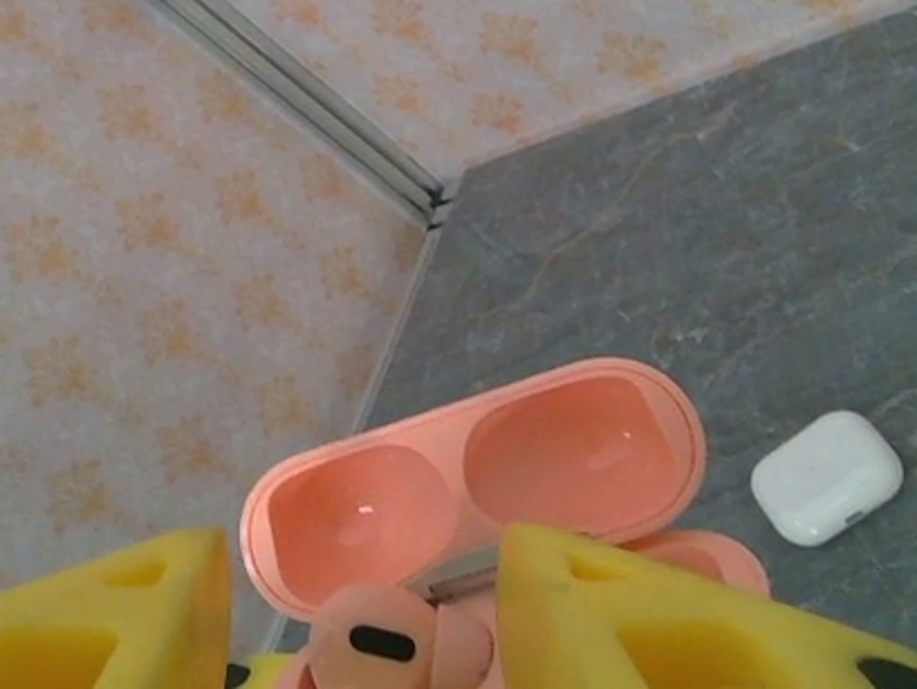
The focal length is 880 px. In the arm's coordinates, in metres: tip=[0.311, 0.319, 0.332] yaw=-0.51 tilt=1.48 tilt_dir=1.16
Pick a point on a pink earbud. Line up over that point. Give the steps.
Pink earbud: at (373, 660)
Where the gripper would land: (466, 625)
Error right in the picture ≈ -0.011 m
Error up in the picture ≈ -0.001 m
Picture right, in the arm's axes = (cos(yaw), sin(yaw)) = (cos(-0.51), sin(-0.51)) = (0.873, -0.488)
Picture up, in the arm's axes = (-sin(yaw), cos(yaw)) = (0.488, 0.873)
Move = error right × picture right + error up × picture up = -0.011 × (0.873, -0.488) + (-0.001) × (0.488, 0.873) = (-0.010, 0.004) m
Goal = tip + move = (0.311, 0.319) + (-0.010, 0.004) = (0.301, 0.323) m
Length of the move = √((-0.010)² + 0.004²) = 0.011 m
Already lined up (within 0.02 m)? 0.011 < 0.02, so yes
